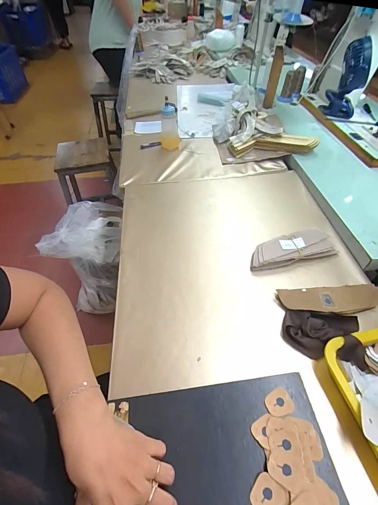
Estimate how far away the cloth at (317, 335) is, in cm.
44.6
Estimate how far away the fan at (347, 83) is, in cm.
88.3
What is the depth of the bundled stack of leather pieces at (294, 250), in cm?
56.5
